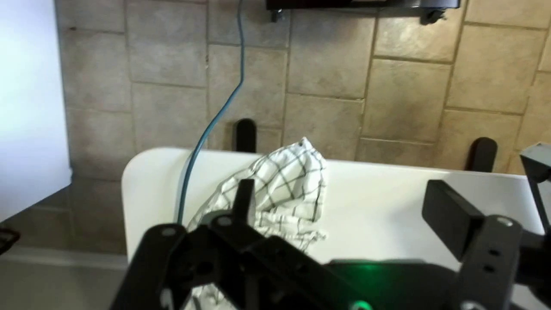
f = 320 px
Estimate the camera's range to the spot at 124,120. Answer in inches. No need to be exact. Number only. 52
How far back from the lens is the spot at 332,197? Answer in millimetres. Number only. 562
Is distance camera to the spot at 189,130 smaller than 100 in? Yes
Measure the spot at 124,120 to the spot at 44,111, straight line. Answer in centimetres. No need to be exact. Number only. 27
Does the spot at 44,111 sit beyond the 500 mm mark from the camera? Yes
